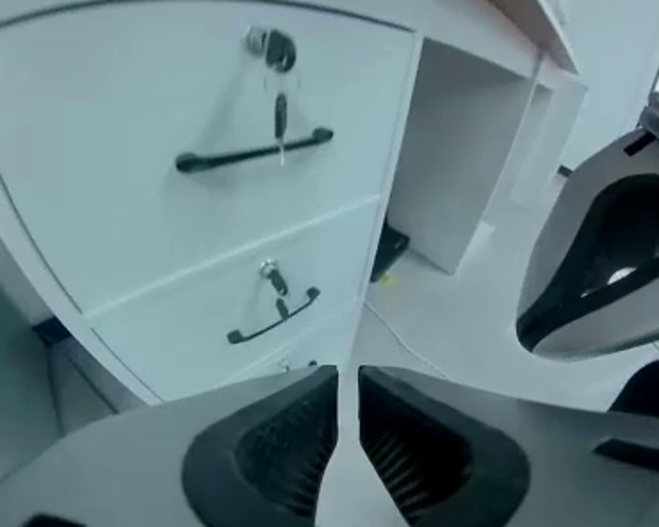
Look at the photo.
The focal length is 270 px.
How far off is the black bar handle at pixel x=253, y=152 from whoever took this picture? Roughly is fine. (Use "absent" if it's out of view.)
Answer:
15 centimeters
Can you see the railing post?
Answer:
no
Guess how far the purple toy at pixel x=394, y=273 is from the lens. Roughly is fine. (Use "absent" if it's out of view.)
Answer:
absent
